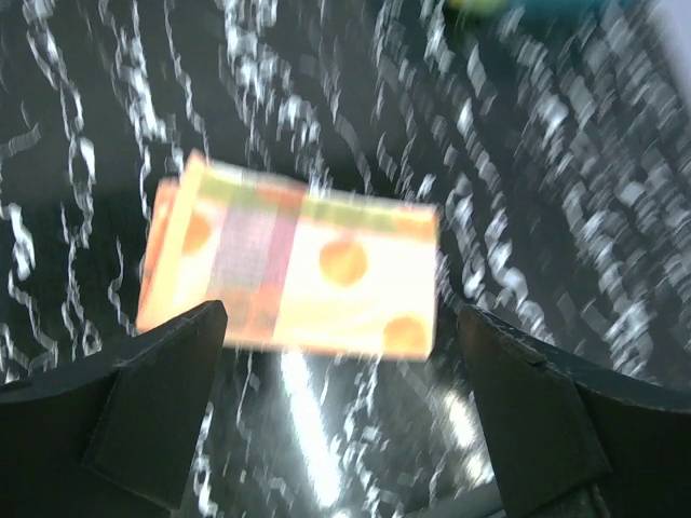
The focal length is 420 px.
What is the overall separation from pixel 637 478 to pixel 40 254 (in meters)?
0.381

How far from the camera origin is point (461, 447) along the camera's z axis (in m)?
0.386

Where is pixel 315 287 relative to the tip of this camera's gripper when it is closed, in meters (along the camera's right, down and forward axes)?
(-0.025, 0.001, 0.207)

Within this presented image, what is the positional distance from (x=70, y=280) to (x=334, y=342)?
0.211 meters

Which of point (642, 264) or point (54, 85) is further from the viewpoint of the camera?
point (642, 264)

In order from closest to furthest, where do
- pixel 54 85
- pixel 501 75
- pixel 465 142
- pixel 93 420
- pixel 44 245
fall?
pixel 93 420 → pixel 44 245 → pixel 54 85 → pixel 465 142 → pixel 501 75

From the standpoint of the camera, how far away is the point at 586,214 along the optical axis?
1.592 feet

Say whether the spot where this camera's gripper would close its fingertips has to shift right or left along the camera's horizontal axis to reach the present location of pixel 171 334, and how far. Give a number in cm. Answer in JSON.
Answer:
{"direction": "left", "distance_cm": 4.4}

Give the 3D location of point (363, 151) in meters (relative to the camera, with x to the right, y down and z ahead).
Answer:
(0.016, -0.110, 0.417)

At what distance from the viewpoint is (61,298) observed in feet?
1.040

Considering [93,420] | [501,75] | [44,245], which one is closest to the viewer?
[93,420]

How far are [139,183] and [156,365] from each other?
29.9 cm

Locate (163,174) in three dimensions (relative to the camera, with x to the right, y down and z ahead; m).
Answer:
(-0.157, -0.076, 0.357)

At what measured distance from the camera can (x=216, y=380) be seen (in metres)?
0.338

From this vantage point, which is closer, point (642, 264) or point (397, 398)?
point (397, 398)

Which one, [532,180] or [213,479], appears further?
[532,180]

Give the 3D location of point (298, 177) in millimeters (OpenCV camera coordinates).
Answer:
(-45, -79, 392)

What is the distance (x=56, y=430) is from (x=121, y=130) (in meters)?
0.354

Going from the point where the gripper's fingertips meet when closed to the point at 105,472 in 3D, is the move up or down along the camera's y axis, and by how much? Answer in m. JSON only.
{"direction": "down", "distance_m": 0.019}

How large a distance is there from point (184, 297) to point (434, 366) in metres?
0.230

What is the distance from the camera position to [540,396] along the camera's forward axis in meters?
0.090

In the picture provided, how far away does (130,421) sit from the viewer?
0.279 ft

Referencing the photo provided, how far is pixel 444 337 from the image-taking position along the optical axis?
403mm

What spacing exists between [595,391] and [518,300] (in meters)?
0.383

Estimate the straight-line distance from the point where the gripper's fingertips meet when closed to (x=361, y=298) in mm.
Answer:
219

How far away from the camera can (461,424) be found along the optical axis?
1.281 feet

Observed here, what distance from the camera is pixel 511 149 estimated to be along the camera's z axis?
18.57 inches
